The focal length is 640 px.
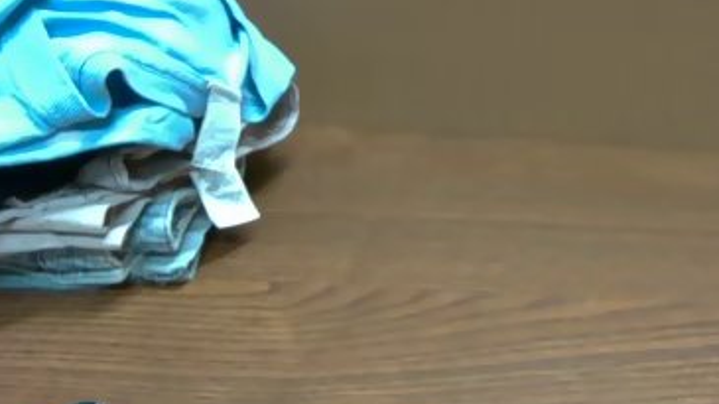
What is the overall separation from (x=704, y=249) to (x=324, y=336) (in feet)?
0.940

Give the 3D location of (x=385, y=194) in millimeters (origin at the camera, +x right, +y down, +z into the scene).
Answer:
(21, -6, 511)

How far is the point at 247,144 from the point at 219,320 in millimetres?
140

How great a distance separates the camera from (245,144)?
1.521 ft

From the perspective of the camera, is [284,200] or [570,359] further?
[284,200]

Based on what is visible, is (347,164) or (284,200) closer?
(284,200)

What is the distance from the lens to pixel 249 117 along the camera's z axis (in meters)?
0.454

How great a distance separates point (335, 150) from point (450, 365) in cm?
28.0

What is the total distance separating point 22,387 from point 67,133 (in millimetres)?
128

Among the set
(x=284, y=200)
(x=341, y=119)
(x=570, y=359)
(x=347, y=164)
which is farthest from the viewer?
(x=341, y=119)

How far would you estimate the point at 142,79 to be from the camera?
1.118 ft

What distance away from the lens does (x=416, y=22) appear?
0.563 m

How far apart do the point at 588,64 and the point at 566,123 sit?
0.060 metres

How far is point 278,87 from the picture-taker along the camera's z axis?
0.471 metres

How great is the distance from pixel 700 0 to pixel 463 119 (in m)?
0.231

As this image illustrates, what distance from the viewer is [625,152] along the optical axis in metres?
0.592

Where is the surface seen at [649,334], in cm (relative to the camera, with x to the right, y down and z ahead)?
(17.3, 7.9, 36.5)

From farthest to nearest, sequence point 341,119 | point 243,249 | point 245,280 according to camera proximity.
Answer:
point 341,119 → point 243,249 → point 245,280

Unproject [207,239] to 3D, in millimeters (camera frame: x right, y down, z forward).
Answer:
(-103, 26, 453)

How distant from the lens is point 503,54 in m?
0.571

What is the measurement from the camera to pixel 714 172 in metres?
0.557

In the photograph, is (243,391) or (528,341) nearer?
(243,391)

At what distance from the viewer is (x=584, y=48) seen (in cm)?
56.1
